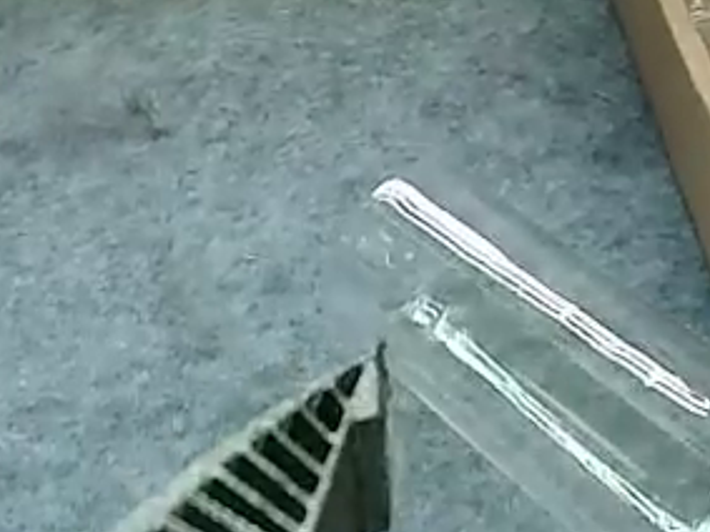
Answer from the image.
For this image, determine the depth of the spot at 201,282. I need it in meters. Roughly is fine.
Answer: 0.27 meters
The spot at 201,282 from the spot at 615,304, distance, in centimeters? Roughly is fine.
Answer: 9 centimeters
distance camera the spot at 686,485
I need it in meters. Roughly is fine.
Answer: 0.22 meters
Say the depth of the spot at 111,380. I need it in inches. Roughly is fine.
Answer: 10 inches
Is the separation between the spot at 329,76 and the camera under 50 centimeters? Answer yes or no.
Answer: Yes
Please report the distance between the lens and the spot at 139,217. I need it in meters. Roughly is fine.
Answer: 0.28 meters
